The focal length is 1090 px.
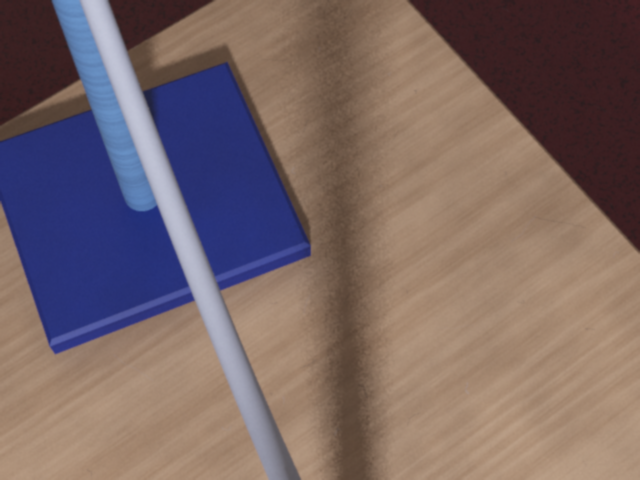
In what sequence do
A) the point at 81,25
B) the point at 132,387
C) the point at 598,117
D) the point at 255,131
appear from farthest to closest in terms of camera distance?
the point at 598,117, the point at 255,131, the point at 132,387, the point at 81,25

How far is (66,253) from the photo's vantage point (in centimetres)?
46.9

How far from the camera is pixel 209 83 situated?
1.652ft

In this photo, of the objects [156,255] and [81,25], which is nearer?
[81,25]

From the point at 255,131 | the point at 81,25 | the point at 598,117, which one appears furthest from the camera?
the point at 598,117

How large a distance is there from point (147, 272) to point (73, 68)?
0.898 metres

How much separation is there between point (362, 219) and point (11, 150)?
6.30 inches

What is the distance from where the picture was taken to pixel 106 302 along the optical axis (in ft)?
1.511

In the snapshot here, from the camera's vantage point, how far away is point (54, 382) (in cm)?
46.2

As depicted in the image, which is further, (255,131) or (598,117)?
(598,117)

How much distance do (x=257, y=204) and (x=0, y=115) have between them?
885 millimetres

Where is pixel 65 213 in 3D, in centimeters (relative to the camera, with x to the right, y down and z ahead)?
(-11.1, -1.2, 47.7)

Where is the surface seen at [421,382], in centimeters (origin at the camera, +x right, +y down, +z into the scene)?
(4.3, 6.0, 46.3)

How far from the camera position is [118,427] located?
45.5 cm

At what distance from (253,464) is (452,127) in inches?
7.14

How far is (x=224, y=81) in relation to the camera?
19.84 inches

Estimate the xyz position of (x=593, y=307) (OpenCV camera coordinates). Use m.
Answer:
(0.119, 0.029, 0.477)

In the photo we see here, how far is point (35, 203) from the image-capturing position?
0.479m

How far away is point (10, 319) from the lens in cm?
47.3

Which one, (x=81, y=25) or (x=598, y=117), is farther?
(x=598, y=117)

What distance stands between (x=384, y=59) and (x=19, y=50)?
0.895 metres

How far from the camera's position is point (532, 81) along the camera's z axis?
130.5 cm

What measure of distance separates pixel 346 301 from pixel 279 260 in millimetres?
34
